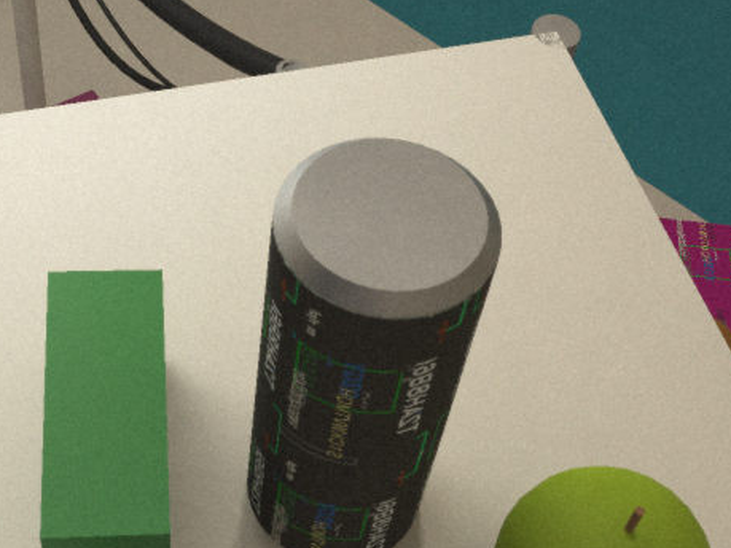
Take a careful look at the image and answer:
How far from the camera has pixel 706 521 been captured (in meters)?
0.429

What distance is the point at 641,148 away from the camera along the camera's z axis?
7.819ft

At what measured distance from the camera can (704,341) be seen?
1.548 ft

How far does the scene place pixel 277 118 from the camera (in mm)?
512

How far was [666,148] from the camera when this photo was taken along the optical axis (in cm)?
239.0

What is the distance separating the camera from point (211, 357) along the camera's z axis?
17.50 inches

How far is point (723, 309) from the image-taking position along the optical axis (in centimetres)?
91.6

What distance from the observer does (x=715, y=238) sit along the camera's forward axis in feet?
3.126
